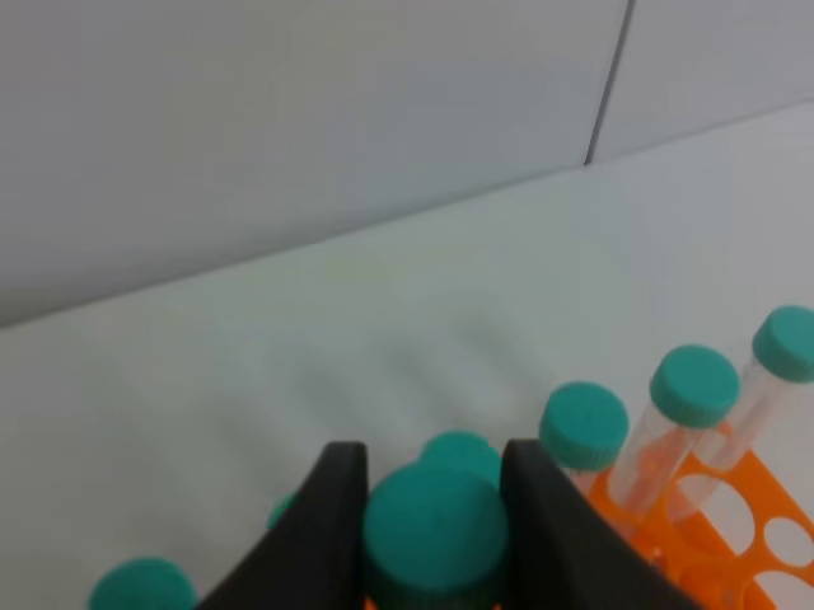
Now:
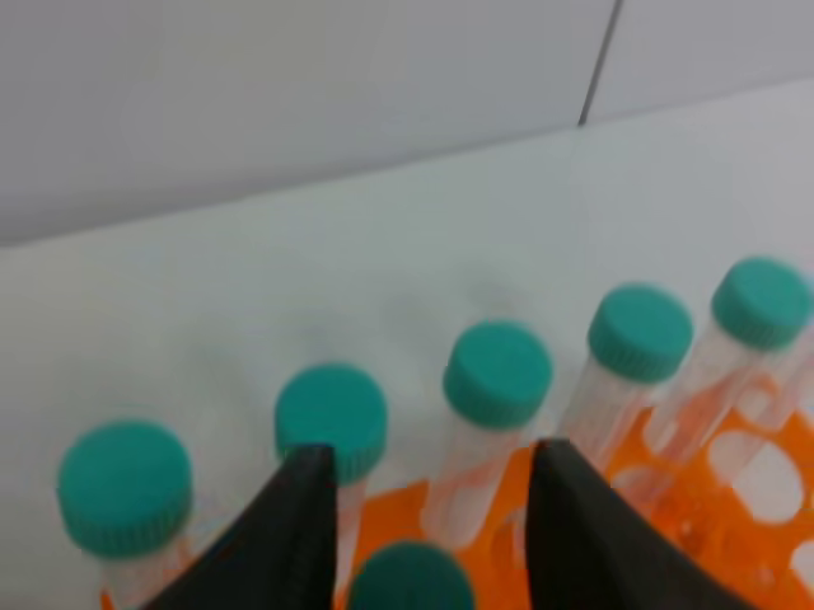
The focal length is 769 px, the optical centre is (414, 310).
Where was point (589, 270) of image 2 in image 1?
[581, 300]
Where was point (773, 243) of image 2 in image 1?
[762, 264]
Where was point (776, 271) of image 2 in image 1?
[707, 356]
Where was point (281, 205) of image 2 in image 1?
[291, 249]
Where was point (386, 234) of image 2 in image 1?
[388, 274]
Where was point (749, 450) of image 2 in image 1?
[709, 492]
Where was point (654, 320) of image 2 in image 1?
[592, 411]
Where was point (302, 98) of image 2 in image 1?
[305, 154]
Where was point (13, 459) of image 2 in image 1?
[56, 506]
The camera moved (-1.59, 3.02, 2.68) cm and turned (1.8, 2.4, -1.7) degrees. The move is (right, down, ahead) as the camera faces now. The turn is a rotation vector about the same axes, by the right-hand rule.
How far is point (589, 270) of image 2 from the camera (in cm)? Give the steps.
In image 1: (581, 300)
Lens distortion: small
Corrected for the turn = (581, 300) rotated by (-1.8, -2.4, 1.7) degrees = (547, 329)
Shift in y = 329 - 270 = 59 px
Pixels from centre = 329 - 310 = 19 px
Depth = (focal length * move down - pixels from centre * move ahead) / shift = (769 * 3.02 - 19 * 2.68) / 59 = (2322.38 - 50.92) / 59 = 2271.46 / 59 = 38.5 cm
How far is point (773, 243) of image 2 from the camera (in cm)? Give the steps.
In image 1: (762, 264)
Lens distortion: small
Corrected for the turn = (762, 264) rotated by (-1.8, -2.4, 1.7) degrees = (724, 298)
Shift in y = 298 - 243 = 55 px
Pixels from centre = 298 - 310 = -12 px
Depth = (focal length * move down - pixels from centre * move ahead) / shift = (769 * 3.02 - (-12) * 2.68) / 55 = (2322.38 - (-32.16)) / 55 = 2354.54 / 55 = 42.8 cm
